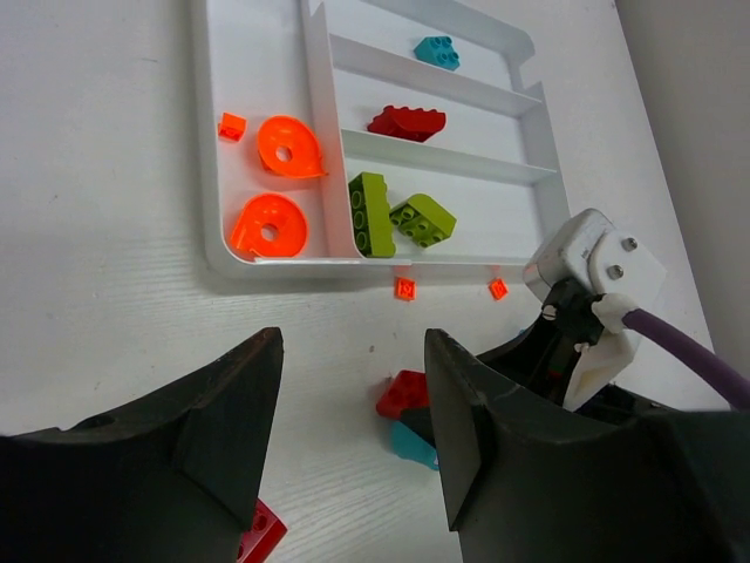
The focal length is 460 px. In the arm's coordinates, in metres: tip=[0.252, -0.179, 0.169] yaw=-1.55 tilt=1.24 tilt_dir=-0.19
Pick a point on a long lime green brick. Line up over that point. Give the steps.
Long lime green brick: at (373, 229)
Spot straight below the gripper: (232, 380)
Gap right in the picture ≈ 0.081 m
Gap up in the picture ≈ 0.106 m
Picture right, in the arm's axes = (cos(yaw), sin(yaw)) = (cos(-1.55), sin(-1.55)) = (0.021, -1.000)
Picture up, in the arm's axes = (-sin(yaw), cos(yaw)) = (1.000, 0.021)
Move = gap right * picture right + gap up * picture up = 0.081 * (0.021, -1.000) + 0.106 * (1.000, 0.021) = (0.108, -0.079) m
Target = tip + move = (0.252, -0.179) + (0.108, -0.079) = (0.360, -0.258) m
Distance to move = sqrt(0.108^2 + (-0.079)^2) = 0.134 m
Lined up already (within 0.02 m)? 0.134 >= 0.02, so no
